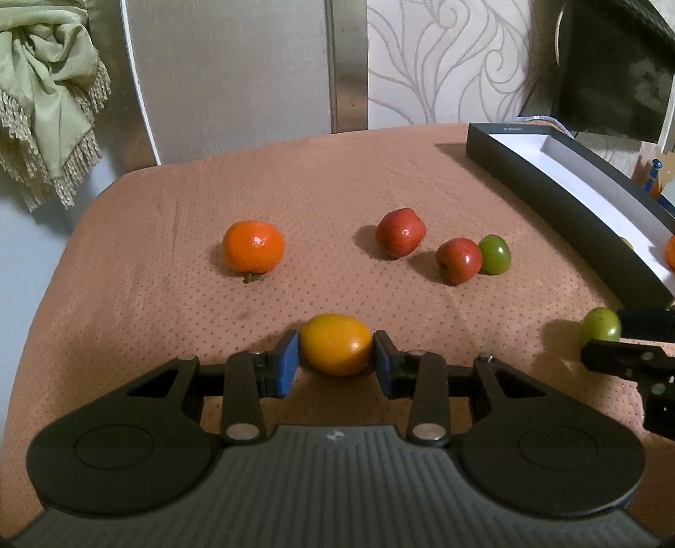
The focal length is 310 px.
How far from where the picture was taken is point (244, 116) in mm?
411

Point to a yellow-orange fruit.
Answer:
[336,344]

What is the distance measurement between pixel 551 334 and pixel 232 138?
1.505 ft

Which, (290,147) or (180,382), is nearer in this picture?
(180,382)

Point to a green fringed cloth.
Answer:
(47,97)

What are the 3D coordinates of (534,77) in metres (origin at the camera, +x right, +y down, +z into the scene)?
(0.459, -0.437, 0.528)

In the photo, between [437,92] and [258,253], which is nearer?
[258,253]

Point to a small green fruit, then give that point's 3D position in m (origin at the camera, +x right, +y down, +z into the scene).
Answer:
(495,254), at (0.108, -0.008, 0.198)

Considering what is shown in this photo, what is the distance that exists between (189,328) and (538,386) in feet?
0.620

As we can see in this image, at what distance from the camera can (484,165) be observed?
1.073 feet

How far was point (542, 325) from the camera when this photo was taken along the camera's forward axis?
0.565 feet

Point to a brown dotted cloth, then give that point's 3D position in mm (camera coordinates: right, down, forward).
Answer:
(169,236), at (-153, -26, 258)

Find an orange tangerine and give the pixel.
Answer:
[253, 247]

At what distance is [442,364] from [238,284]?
15.6 centimetres

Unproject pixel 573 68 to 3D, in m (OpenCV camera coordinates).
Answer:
(0.517, -0.433, 0.437)

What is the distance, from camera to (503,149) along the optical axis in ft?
0.934

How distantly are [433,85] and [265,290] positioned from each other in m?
0.520

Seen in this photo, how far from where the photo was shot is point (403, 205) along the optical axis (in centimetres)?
27.5

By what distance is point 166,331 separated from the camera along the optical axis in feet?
0.597

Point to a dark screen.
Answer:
[612,63]

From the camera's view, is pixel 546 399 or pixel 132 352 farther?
pixel 132 352

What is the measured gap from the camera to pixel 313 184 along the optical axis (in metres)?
0.307

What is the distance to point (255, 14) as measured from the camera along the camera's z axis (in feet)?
1.021
